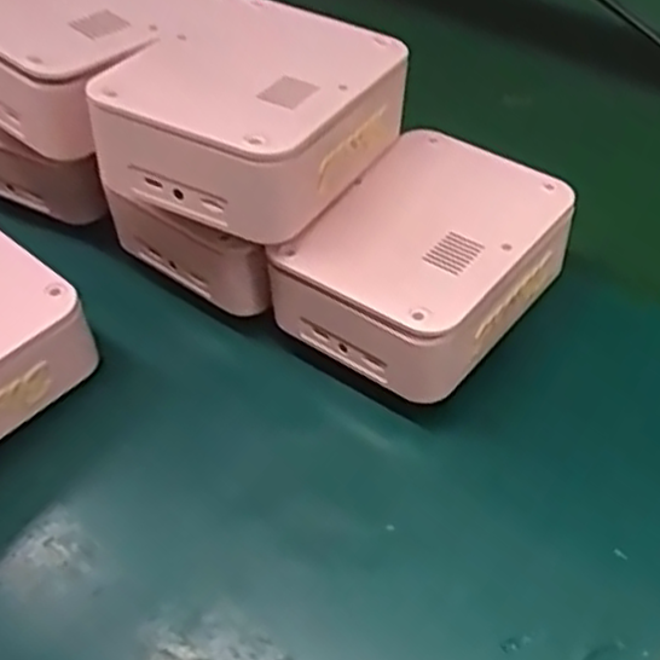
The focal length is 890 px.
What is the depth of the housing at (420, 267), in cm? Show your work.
Edge pixels: (508, 160), (329, 356)
Physical size ≈ 12.3 cm
Size in pixels = √((508 − 329)² + (356 − 160)²) = 265 px
Distance from the camera = focal length × physical size ÷ size in pixels = 890 × 12.3 ÷ 265 = 41.3 cm
